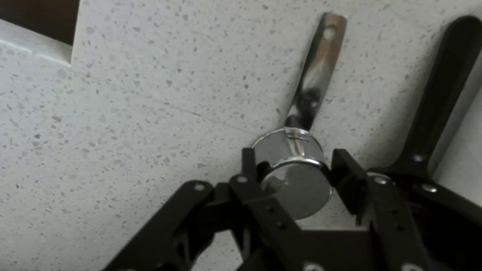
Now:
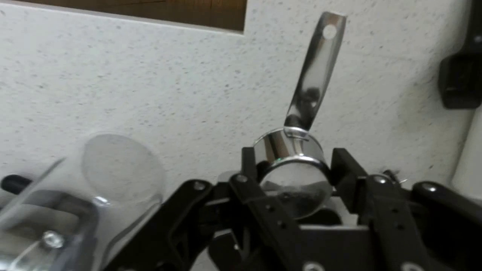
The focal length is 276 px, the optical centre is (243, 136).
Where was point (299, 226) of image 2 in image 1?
on the gripper
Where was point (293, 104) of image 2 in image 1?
moved
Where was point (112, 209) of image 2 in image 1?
out of view
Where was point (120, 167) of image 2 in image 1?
out of view
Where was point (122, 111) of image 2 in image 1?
out of view
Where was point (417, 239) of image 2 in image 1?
on the gripper
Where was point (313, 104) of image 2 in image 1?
moved
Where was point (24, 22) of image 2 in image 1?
out of view
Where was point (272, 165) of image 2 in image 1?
moved
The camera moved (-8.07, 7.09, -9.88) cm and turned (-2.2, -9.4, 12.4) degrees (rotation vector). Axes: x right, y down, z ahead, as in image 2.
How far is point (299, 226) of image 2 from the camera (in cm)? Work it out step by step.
Same point in image 1: it moves with the camera, so can't triangulate
Depth by eye ~ 9.0 cm
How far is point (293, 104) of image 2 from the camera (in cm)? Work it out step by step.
Same point in image 1: it moved, so can't triangulate
Depth by eye ~ 17.0 cm
